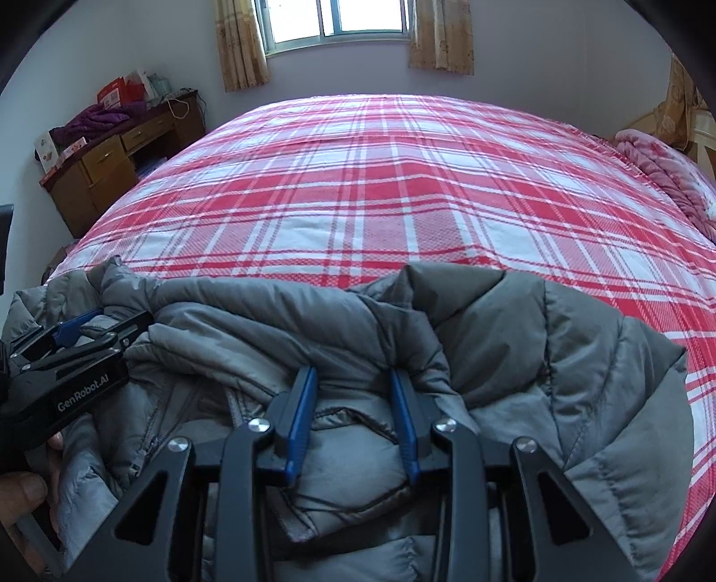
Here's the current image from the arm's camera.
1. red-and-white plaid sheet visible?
Yes
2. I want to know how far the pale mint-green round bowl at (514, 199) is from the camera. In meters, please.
I can't see the pale mint-green round bowl here.
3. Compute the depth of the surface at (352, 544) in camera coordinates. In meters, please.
~0.073 meters
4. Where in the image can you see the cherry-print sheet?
This image doesn't seem to have a cherry-print sheet in it.
